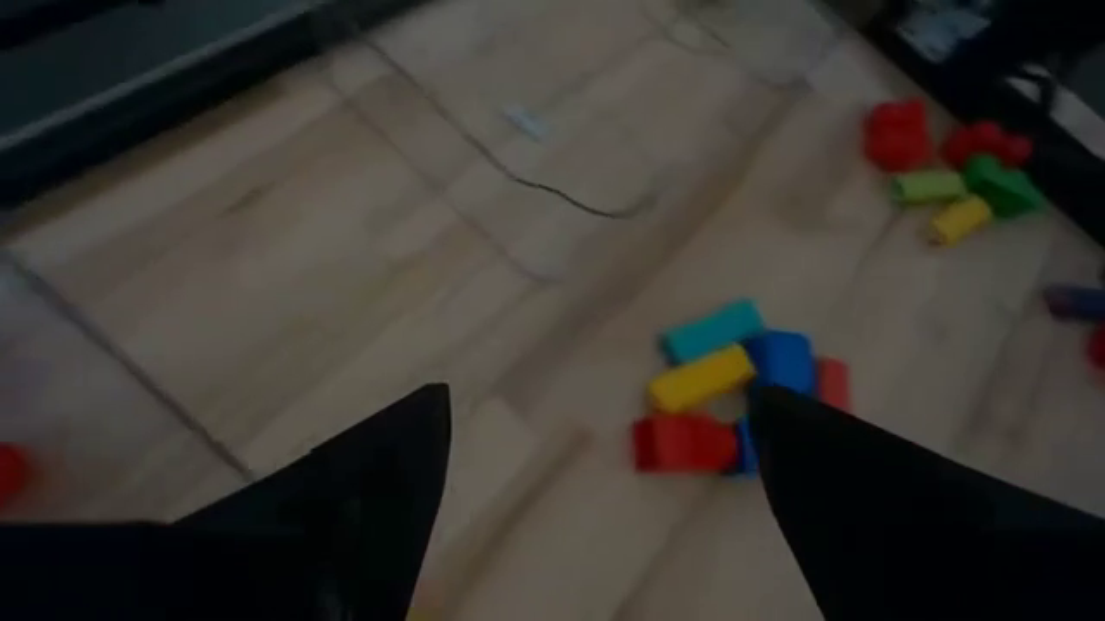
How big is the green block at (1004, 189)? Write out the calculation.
True size ≈ 6.7 cm
Endpoints: (972, 157), (1026, 211)
Apparent size = √((1026 − 972)² + (211 − 157)²) = 76 px
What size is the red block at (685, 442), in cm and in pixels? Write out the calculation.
True size ≈ 6.1 cm
Endpoints: (634, 442), (736, 442)
Apparent size = 736 − 634 = 102 px
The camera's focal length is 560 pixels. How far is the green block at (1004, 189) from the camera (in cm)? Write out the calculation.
Distance = focal length × true size ÷ apparent size = 560 × 6.7 ÷ 76 = 49.4 cm
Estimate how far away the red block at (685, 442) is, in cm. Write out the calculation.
Distance = focal length × true size ÷ apparent size = 560 × 6.1 ÷ 102 = 33.5 cm
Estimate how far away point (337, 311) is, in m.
0.33
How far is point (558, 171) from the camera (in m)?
0.40
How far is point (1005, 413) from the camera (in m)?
0.44
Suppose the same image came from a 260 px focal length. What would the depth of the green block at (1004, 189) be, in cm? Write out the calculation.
Distance = focal length × true size ÷ apparent size = 260 × 6.7 ÷ 76 = 22.9 cm
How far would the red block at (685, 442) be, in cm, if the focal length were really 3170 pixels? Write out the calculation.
Distance = focal length × true size ÷ apparent size = 3170 × 6.1 ÷ 102 = 189.6 cm
